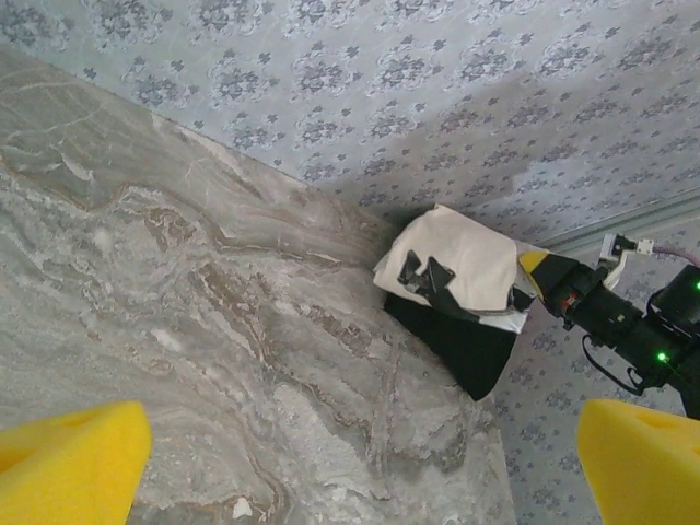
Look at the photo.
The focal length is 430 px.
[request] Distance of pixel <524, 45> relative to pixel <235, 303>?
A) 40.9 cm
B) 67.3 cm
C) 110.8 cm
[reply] A)
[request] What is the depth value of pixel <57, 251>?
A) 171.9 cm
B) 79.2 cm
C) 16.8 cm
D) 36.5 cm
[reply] D)
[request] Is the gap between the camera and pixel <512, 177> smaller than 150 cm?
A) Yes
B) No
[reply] A)
